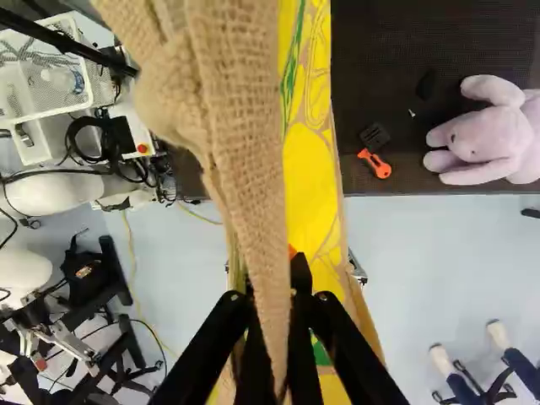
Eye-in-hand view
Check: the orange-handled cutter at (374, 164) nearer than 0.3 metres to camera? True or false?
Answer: False
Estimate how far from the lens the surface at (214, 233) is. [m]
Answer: Roughly 1.323 metres
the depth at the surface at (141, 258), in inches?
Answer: Roughly 56.0 inches
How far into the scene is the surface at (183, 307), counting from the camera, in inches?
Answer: Roughly 59.4 inches
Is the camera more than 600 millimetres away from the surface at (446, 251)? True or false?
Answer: True
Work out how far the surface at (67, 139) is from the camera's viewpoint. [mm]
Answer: Roughly 653 millimetres
